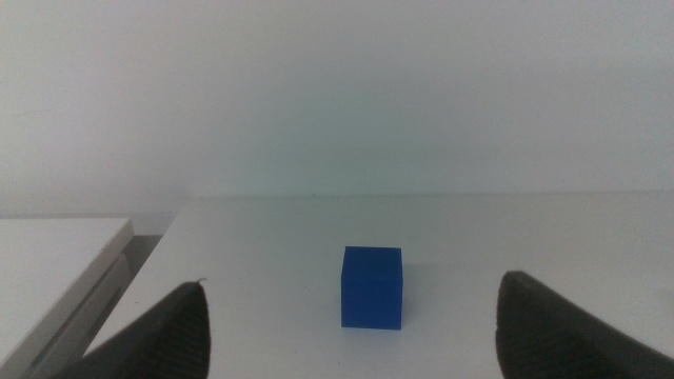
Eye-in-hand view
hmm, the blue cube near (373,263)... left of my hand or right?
Right.
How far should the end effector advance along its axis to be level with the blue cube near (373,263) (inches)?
Approx. 9.9 in.
